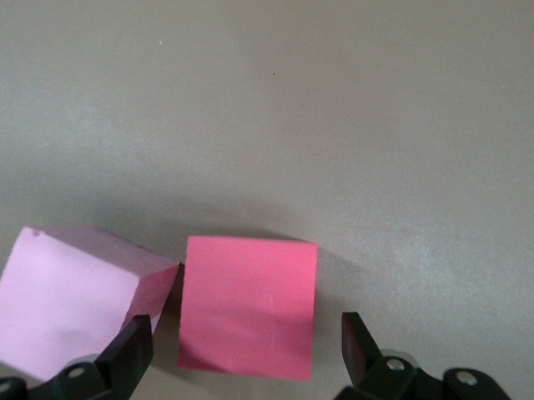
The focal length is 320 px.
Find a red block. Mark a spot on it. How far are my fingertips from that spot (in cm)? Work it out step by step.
Where the fingertips would meet: at (247, 318), depth: about 16.4 cm
Red block: at (248, 304), depth: about 14.0 cm
Forward = object depth - fingertip depth = 14.0 - 16.4 = -2.4 cm
Right of the fingertips: about 0.2 cm
Down from the fingertips: about -1.5 cm
Distance = sqrt(forward^2 + right^2 + down^2) = sqrt((-2.4)^2 + 0.2^2 + (-1.5)^2) = 2.8 cm
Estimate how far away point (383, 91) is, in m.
0.208
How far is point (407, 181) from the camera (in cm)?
20.2
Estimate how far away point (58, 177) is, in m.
0.214
